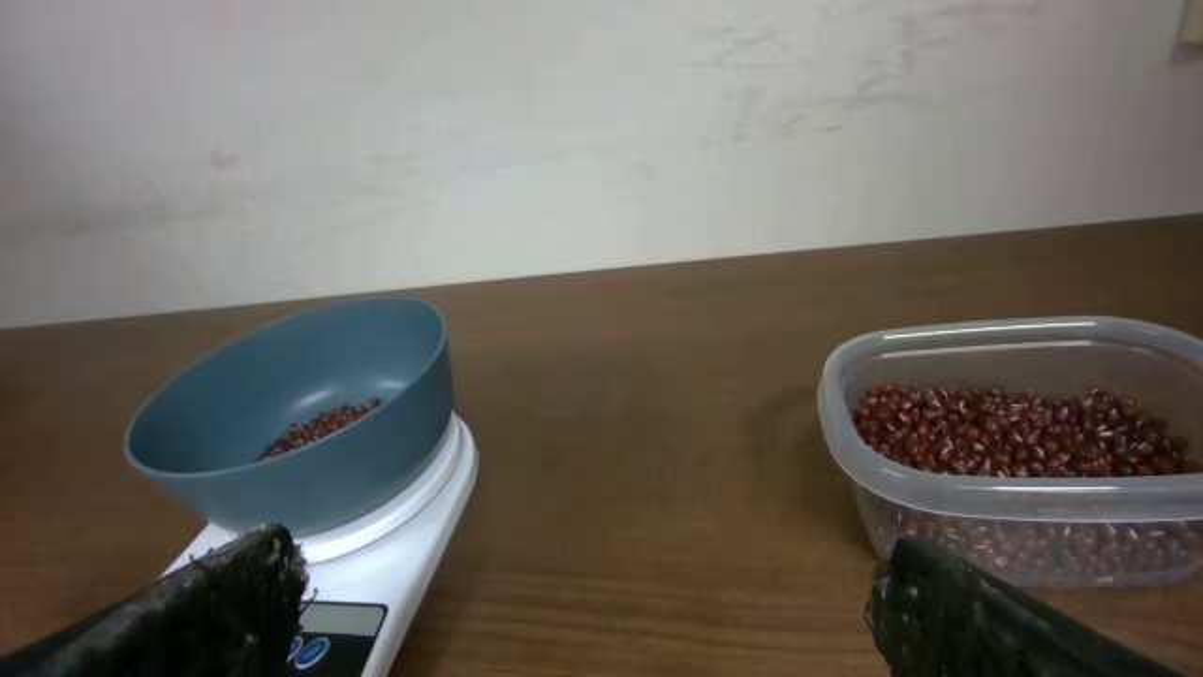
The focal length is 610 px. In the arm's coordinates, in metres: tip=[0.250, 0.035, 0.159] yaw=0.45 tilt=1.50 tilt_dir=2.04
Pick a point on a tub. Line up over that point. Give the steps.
Tub: at (1015, 508)
Going straight down, the gripper lands: below the image
Offset right in the image ≈ 0.130 m
Offset up in the image ≈ 0.092 m
Image right, in the arm's axes = (cos(yaw), sin(yaw)) = (cos(0.45), sin(0.45)) = (0.900, 0.435)
Image up, in the arm's axes = (-sin(yaw), cos(yaw)) = (-0.435, 0.900)
Move = offset right * image right + offset up * image up = 0.130 * (0.900, 0.435) + 0.092 * (-0.435, 0.900) = (0.077, 0.139) m
New position = tip + move = (0.250, 0.035) + (0.077, 0.139) = (0.327, 0.174) m
Distance to move = sqrt(0.077^2 + 0.139^2) = 0.159 m
Lined up before the move (within 0.02 m)? 0.159 >= 0.02, so no
